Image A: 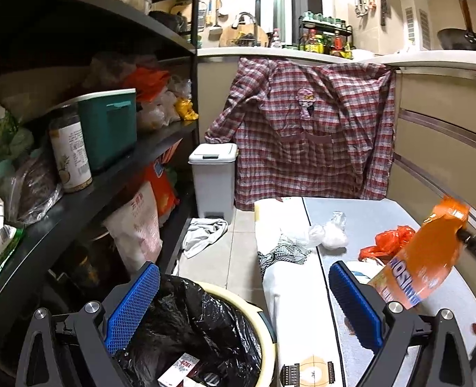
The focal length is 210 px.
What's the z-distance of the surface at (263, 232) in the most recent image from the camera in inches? 18.2 inches
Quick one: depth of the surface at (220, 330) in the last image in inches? 11.3 inches
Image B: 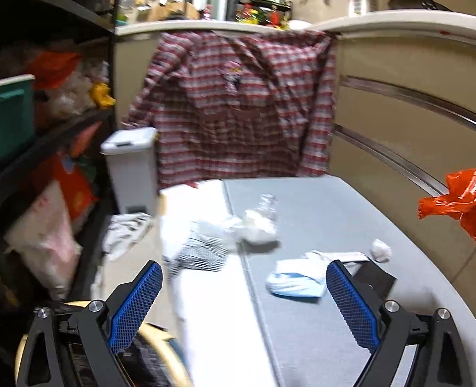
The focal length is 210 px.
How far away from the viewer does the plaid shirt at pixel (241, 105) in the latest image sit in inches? 33.3 inches
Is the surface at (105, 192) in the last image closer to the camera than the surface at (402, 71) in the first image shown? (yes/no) no
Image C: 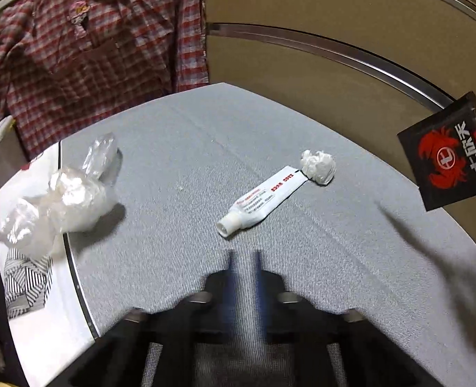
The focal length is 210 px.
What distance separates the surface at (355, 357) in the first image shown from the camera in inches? 7.7 inches
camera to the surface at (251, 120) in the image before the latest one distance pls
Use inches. 33.5 inches
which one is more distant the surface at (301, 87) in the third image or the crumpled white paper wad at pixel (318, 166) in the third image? the surface at (301, 87) in the third image
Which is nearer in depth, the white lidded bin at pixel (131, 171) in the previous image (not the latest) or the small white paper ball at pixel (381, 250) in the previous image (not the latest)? the small white paper ball
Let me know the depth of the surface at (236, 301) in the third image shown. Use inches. 5.1 inches
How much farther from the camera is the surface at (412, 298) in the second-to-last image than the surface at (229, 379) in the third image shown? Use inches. 5.3 inches
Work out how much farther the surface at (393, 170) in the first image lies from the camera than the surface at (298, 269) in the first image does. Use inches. 11.8 inches
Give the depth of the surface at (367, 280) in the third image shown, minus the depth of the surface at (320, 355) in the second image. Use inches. -1.5 inches
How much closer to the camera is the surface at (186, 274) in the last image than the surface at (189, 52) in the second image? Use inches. 24.1 inches
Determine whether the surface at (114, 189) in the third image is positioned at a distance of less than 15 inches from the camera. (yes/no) yes
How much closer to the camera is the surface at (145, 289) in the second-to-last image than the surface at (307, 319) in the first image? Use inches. 6.9 inches
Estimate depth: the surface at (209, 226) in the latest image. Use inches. 6.7 inches
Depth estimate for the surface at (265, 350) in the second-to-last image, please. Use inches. 7.4 inches
